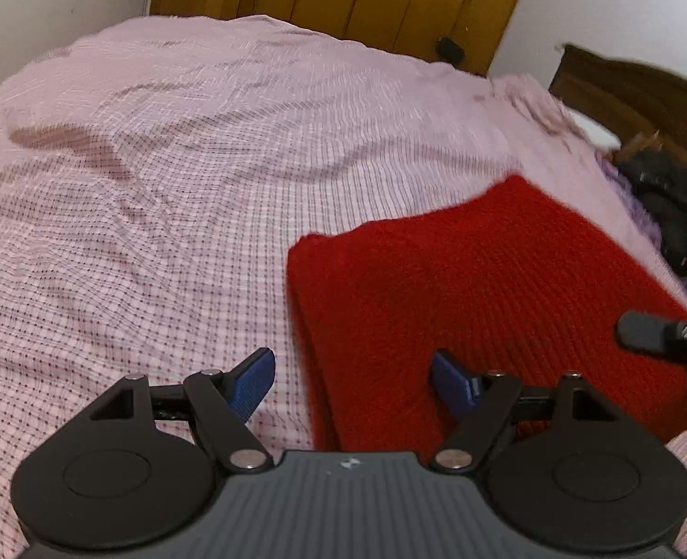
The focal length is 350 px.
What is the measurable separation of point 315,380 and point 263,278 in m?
0.105

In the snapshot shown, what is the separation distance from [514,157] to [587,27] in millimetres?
1743

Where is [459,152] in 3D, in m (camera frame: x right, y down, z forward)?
(0.185, -0.204, 0.511)

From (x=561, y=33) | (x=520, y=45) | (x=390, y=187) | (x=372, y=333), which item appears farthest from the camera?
(x=520, y=45)

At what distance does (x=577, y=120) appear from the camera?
936 millimetres

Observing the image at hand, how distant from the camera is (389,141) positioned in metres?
0.455

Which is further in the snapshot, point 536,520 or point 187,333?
point 187,333

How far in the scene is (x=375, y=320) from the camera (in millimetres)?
169

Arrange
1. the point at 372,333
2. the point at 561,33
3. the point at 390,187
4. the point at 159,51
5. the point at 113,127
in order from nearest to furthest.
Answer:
the point at 372,333, the point at 113,127, the point at 390,187, the point at 159,51, the point at 561,33

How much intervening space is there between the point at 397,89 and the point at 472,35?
7.068ft

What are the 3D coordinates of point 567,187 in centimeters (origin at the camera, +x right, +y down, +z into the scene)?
(46.9, -19.2, 60.1)

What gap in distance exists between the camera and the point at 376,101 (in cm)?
61.7

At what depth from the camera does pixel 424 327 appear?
15.8cm

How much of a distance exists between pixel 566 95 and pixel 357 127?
4.993 ft

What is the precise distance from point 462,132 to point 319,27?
7.211 ft

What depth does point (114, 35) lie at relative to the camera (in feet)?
2.292

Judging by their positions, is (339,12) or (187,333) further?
(339,12)

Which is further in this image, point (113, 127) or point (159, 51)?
point (159, 51)

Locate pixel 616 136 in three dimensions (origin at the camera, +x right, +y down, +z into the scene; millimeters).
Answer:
(1100, -575, 995)

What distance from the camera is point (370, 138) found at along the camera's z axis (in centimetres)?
44.8

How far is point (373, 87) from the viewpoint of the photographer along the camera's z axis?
685 millimetres

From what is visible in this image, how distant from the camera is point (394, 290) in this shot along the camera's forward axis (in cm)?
17.4

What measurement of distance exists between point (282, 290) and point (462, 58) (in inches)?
107.17
